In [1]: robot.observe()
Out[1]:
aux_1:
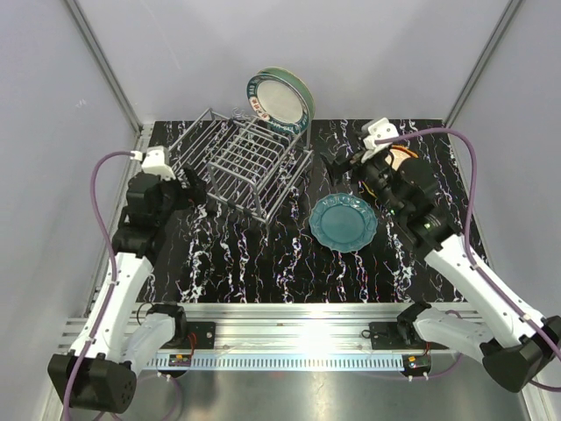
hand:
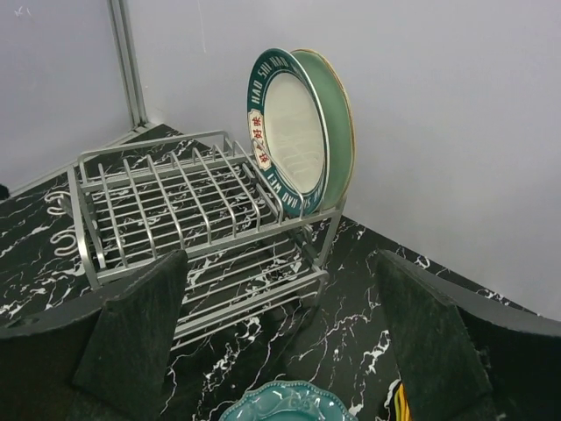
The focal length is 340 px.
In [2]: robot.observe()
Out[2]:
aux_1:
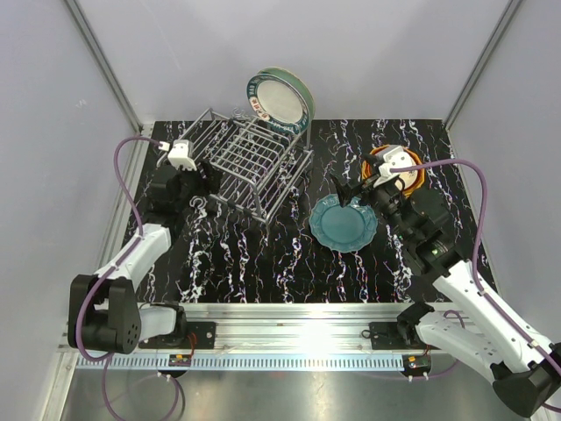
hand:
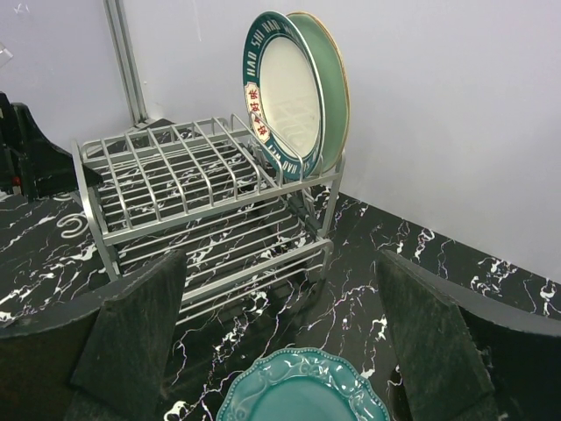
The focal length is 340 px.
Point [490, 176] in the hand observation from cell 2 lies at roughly 0.567 meters from the camera.
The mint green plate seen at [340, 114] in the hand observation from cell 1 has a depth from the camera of 0.349 meters.
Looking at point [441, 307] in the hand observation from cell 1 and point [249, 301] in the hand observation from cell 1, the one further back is point [249, 301] in the hand observation from cell 1.
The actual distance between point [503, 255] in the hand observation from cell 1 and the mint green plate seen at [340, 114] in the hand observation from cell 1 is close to 0.443 meters.
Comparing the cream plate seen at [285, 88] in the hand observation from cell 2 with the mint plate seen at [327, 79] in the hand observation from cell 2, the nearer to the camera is the mint plate.
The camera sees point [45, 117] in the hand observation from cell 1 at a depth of 0.728 meters.
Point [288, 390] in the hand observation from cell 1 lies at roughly 0.453 meters from the camera.
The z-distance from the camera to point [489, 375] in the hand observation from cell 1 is 0.068 meters.
